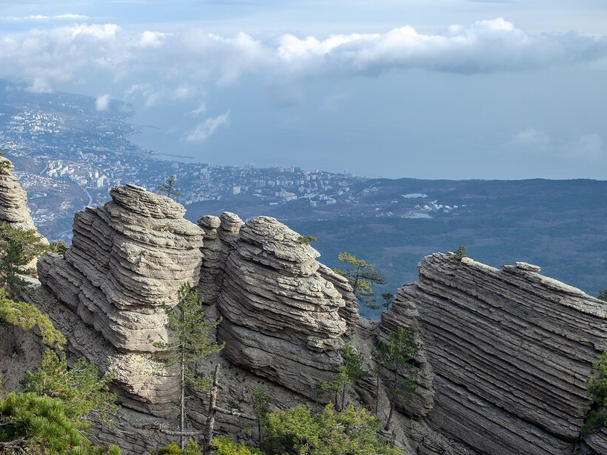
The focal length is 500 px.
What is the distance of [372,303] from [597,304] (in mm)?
13780

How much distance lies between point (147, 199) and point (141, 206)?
57 centimetres

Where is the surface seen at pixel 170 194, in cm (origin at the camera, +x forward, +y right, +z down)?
(3596, -985, -243)

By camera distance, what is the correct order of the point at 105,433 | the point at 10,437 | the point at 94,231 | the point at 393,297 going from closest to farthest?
the point at 10,437, the point at 105,433, the point at 94,231, the point at 393,297

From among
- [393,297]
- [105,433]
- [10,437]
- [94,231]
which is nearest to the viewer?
[10,437]

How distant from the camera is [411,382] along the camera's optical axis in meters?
31.5

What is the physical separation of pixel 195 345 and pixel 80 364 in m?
5.88

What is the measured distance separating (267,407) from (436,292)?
13630mm

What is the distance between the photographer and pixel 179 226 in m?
30.1

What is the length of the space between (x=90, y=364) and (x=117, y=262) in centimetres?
653

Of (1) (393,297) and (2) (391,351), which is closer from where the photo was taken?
(2) (391,351)

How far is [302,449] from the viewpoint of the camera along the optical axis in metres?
23.0

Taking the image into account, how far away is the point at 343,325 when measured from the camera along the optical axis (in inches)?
1244

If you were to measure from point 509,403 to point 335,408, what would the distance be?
10.1 meters

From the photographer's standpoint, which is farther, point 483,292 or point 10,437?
point 483,292

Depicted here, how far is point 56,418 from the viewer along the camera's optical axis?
8.64 m

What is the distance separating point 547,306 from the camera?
3032 cm

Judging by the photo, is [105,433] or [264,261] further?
[264,261]

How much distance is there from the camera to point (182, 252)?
2986 centimetres

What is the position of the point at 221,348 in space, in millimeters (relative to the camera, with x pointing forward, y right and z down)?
(28149, -4724, 6874)

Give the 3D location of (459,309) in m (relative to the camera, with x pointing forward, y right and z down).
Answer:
(33.40, 9.84, 5.24)

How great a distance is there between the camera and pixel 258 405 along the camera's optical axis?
28.8 meters

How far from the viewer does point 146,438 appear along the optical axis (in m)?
26.6
